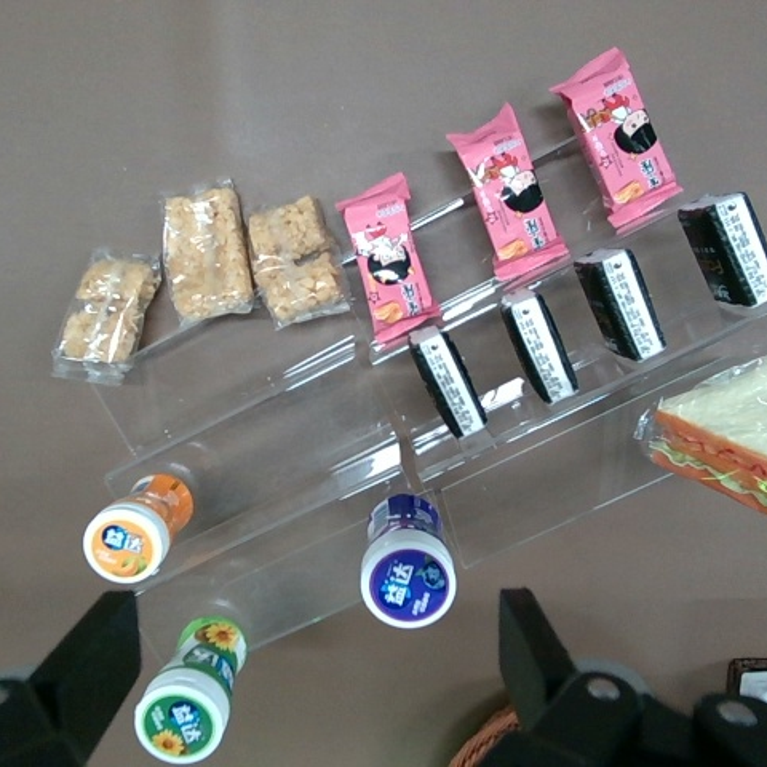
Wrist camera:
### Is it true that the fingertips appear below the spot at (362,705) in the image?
No

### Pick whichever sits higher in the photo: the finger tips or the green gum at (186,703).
The finger tips

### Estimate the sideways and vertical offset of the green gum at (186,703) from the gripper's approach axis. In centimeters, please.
Left by 9.9 cm / down by 16.7 cm

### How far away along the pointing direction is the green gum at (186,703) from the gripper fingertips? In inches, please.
7.7 in

